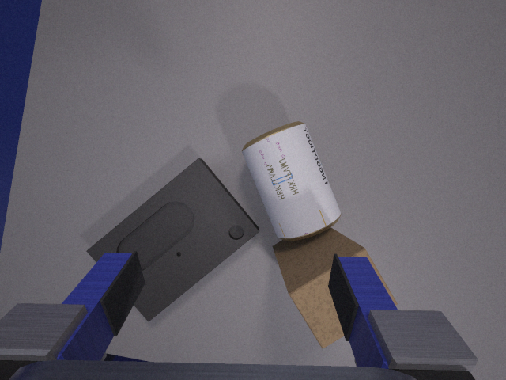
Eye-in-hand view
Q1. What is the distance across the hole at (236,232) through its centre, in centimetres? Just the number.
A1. 1.8

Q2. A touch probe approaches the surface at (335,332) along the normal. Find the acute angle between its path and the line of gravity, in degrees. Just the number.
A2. 0

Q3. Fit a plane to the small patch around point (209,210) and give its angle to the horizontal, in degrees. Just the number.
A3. 0

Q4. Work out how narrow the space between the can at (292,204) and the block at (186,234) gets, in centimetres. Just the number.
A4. 1.8

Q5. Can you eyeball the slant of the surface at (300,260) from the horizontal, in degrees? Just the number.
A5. 90

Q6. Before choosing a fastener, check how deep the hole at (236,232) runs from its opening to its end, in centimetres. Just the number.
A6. 1.0

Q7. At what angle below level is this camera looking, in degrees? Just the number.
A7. 87

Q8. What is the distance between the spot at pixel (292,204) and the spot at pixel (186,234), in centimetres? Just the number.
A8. 13.5

